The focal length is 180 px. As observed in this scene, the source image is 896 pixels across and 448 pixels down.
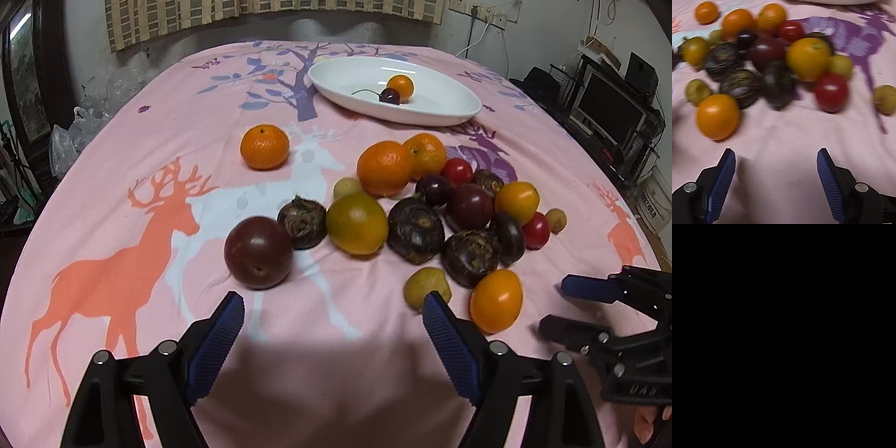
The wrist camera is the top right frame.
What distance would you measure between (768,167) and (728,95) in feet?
0.21

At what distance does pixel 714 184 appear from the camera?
78 mm

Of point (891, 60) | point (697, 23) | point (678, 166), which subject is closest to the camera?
point (678, 166)

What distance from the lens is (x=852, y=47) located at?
190 mm

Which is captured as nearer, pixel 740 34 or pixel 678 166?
pixel 678 166

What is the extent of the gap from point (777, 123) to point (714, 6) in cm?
23.5

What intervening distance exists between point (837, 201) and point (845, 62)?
4.80 inches

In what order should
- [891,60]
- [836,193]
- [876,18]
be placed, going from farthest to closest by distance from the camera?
1. [876,18]
2. [891,60]
3. [836,193]

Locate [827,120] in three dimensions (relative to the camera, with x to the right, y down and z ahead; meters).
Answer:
(0.036, 0.007, 0.149)

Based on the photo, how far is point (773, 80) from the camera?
0.14 metres

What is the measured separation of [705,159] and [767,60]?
0.10 meters

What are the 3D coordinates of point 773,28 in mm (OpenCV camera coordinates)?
(-12, -96, 195)

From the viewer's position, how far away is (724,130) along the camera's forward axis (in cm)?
13.7

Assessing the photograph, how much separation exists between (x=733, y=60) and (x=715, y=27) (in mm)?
119

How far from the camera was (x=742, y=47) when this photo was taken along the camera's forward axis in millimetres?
182

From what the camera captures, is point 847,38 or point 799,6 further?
point 799,6

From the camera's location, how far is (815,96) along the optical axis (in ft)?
0.48

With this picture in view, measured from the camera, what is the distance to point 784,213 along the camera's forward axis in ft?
0.37

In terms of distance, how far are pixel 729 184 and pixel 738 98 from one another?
0.251 ft

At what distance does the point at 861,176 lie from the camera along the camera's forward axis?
0.12 m

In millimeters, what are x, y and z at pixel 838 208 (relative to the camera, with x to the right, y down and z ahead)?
(25, 44, 72)

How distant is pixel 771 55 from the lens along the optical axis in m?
0.16

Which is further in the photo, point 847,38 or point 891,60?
point 847,38
